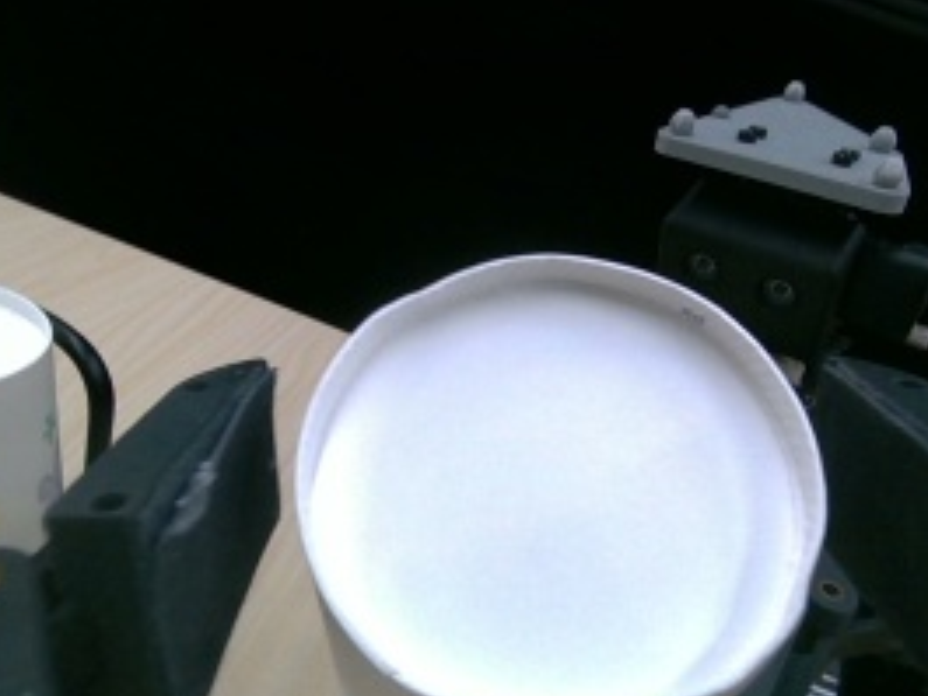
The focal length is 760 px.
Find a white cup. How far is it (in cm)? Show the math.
Position in the image: (558, 487)
Opposite edges: (299, 515), (824, 515)
Size in the image = 824 - 299 = 525 px
Real size ≈ 4.9 cm
Depth = focal length * real size / size in the image = 760 * 4.9 / 525 = 7.1 cm
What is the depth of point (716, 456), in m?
0.07
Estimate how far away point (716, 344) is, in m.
0.08
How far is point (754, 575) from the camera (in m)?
0.07
